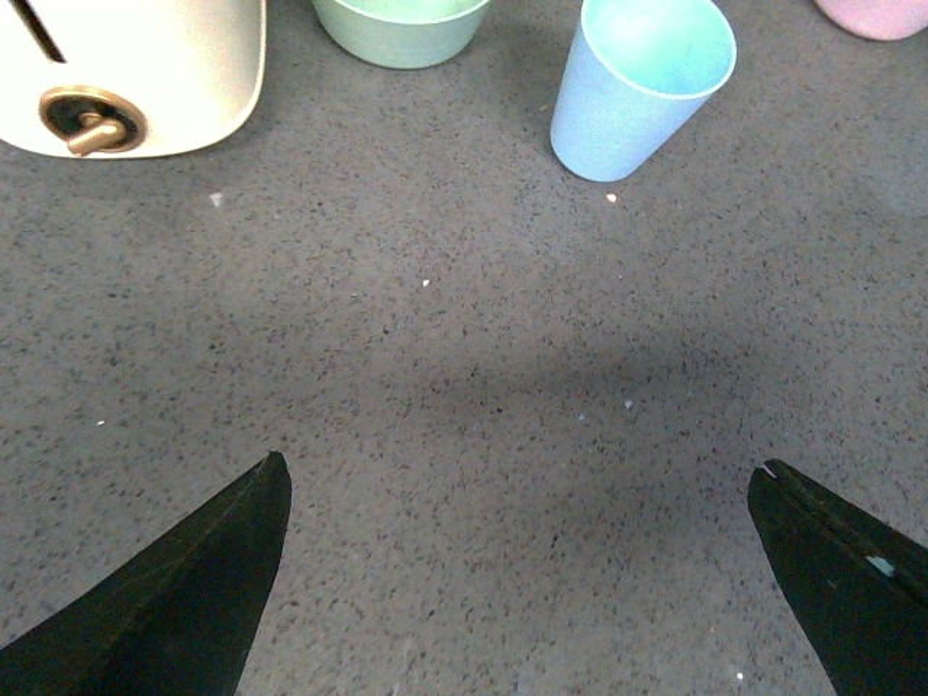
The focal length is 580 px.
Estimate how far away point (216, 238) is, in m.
0.286
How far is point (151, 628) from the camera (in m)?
0.064
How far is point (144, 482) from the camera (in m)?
0.245
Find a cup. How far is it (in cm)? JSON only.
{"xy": [648, 58], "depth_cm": 30.8}
